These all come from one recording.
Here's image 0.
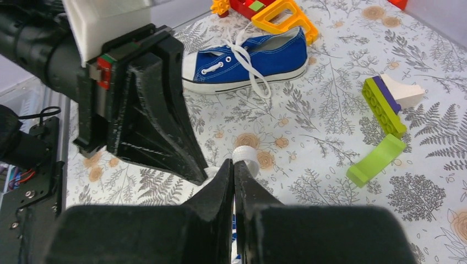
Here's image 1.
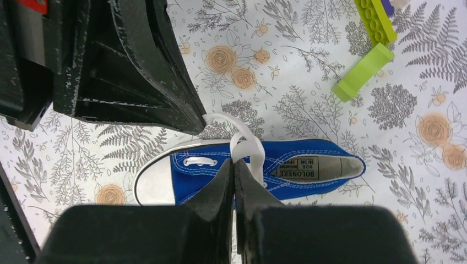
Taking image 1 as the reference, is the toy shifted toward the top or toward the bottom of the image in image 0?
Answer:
toward the bottom
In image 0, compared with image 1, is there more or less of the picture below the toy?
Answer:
less
